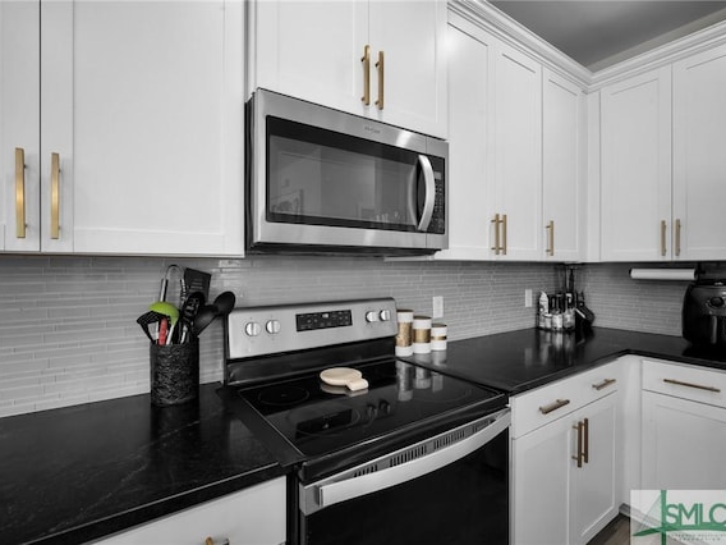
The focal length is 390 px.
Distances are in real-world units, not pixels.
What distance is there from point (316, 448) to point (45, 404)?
0.80 meters

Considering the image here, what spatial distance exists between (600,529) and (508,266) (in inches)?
51.9

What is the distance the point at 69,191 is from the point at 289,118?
1.88 ft

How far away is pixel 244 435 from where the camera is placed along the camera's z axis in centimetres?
93

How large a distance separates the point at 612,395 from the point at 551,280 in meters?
0.95

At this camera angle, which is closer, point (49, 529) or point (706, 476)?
point (49, 529)

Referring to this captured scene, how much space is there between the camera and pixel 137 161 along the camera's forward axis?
3.00 feet

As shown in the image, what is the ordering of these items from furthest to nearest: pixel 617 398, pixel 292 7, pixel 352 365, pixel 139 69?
pixel 617 398 → pixel 352 365 → pixel 292 7 → pixel 139 69

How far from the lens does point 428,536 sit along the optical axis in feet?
3.30

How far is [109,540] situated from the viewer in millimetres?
629

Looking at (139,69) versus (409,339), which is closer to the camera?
(139,69)

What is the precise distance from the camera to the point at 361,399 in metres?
1.20

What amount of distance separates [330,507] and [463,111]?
1.52m

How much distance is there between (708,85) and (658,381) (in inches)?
56.5

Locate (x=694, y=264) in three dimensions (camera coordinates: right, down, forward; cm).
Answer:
(182, -5, 218)

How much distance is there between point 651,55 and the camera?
2053 mm

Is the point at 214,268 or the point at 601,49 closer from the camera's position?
the point at 214,268

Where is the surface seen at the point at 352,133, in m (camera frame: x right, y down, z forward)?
(-0.03, -0.44, 1.22)

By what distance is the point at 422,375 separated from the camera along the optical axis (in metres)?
1.46

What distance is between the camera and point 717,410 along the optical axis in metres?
1.65

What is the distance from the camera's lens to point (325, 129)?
3.86ft

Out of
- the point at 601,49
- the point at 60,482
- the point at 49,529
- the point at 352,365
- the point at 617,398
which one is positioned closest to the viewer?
the point at 49,529

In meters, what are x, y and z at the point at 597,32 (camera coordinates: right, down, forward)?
(1.36, -1.39, 2.28)
